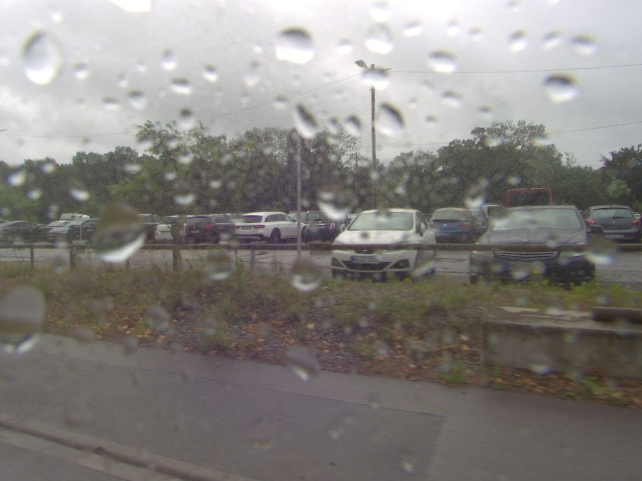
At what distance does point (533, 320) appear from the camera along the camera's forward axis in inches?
191

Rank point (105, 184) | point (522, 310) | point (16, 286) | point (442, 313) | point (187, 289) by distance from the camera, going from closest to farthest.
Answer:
point (522, 310), point (442, 313), point (187, 289), point (16, 286), point (105, 184)

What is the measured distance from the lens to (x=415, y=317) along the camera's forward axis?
19.0 ft

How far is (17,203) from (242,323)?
6.74 m

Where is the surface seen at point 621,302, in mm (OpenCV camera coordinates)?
(3076, 608, 5522)

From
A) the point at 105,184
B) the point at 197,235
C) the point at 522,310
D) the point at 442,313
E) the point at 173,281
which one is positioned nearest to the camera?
the point at 522,310

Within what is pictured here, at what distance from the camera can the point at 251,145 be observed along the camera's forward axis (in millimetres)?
8967

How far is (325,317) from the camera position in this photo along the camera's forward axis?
616cm

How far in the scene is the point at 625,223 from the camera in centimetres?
1781

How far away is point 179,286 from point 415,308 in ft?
11.2

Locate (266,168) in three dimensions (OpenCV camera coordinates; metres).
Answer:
(-0.99, -1.25, 8.96)

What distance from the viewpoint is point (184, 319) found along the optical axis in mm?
6623

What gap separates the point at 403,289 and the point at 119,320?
378 cm

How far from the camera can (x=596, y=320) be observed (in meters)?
4.79

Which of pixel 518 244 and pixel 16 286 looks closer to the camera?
pixel 518 244

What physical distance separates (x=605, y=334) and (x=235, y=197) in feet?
19.8

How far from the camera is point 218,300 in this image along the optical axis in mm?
6635

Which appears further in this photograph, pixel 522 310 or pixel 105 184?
pixel 105 184

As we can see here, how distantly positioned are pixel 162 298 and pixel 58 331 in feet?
4.81

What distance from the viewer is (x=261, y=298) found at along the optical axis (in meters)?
6.70

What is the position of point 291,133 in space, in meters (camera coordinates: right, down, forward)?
(-0.52, -1.71, 8.29)

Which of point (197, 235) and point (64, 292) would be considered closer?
point (64, 292)

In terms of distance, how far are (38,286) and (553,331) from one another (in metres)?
7.44
